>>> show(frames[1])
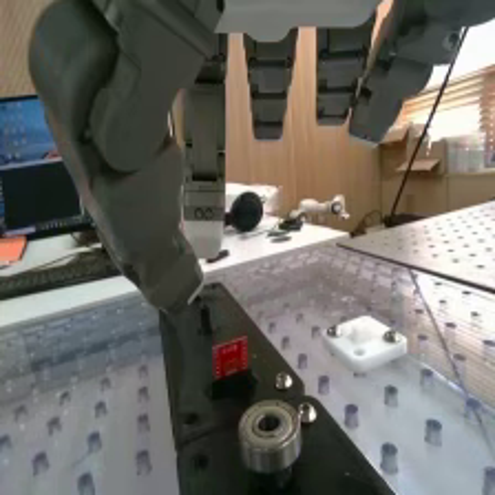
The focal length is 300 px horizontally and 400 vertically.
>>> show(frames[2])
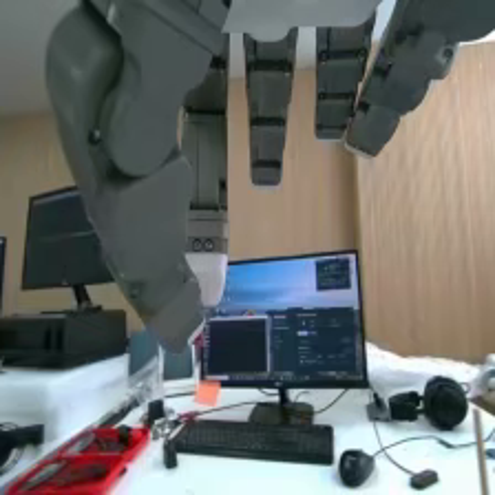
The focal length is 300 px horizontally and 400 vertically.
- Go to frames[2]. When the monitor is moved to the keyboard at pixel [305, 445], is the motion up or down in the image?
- Down.
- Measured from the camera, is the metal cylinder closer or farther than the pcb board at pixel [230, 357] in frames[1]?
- Closer.
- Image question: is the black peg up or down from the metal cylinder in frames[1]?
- Up.
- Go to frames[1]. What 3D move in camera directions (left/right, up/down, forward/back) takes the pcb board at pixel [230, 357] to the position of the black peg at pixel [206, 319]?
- Left: 2.3 centimetres, up: 0.3 centimetres, forward: 6.6 centimetres.
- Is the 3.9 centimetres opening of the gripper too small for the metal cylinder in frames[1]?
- No.
